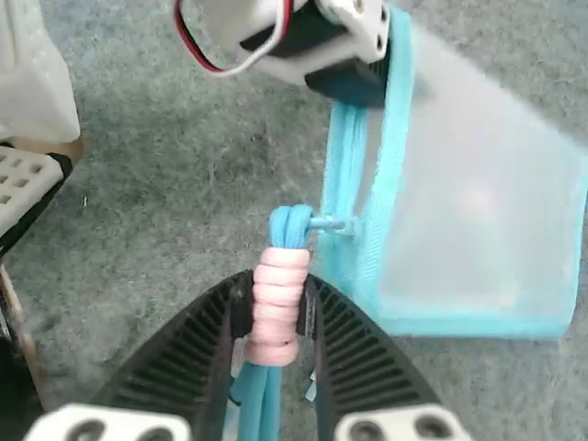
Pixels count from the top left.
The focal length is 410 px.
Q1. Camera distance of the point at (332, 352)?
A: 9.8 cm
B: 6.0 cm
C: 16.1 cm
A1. A: 9.8 cm

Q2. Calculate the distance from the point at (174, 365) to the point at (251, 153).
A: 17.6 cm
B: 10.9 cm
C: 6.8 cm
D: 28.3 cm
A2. A: 17.6 cm

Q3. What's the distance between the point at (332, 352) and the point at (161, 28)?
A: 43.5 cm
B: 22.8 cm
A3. B: 22.8 cm

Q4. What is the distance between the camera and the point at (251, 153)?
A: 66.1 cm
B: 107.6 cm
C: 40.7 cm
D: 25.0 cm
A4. D: 25.0 cm

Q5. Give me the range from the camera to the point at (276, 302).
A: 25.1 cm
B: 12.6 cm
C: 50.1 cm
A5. B: 12.6 cm

